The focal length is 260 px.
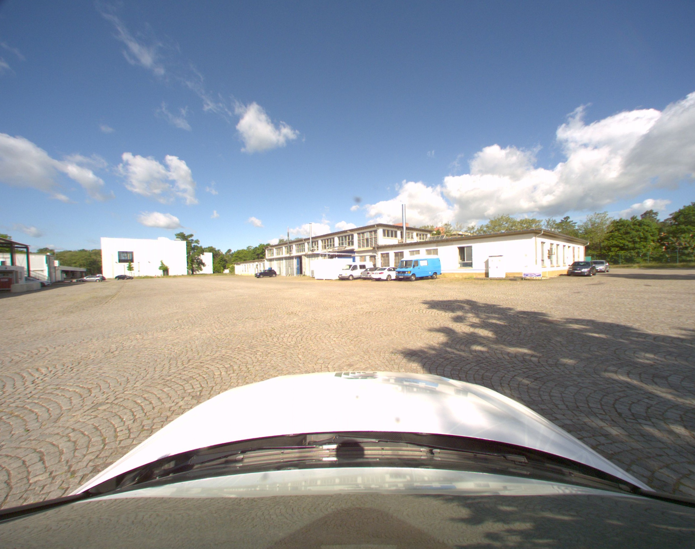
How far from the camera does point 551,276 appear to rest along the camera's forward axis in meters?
23.9

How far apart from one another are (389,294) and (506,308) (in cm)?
576

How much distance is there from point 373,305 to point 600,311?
7.43 meters

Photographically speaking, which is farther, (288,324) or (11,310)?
(11,310)

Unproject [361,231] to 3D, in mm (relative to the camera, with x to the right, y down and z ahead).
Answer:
(1305, -6153, 39390)

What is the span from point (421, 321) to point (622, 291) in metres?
12.1

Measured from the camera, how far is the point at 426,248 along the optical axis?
99.6 feet

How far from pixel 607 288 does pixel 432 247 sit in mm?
16895

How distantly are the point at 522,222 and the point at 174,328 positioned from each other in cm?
7680

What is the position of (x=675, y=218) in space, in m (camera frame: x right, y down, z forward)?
(61.32, -10.23, 49.40)

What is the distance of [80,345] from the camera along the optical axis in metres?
5.33

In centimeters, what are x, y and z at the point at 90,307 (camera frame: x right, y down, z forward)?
(-1350, 173, 1340)

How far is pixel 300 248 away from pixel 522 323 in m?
49.9

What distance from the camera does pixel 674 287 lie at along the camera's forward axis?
12949 mm

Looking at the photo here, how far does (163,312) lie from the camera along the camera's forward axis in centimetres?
968

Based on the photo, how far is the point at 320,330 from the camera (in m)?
6.69

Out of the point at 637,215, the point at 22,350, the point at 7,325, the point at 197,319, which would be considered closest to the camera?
the point at 22,350

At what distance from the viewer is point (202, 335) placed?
6.14m

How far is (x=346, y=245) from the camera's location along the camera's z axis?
41811mm

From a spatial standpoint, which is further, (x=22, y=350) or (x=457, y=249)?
(x=457, y=249)

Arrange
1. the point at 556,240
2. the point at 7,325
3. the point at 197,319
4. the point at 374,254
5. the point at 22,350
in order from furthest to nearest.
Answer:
the point at 374,254, the point at 556,240, the point at 7,325, the point at 197,319, the point at 22,350

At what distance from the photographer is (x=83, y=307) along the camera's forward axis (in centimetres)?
1326

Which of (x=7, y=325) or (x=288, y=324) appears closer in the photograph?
(x=288, y=324)
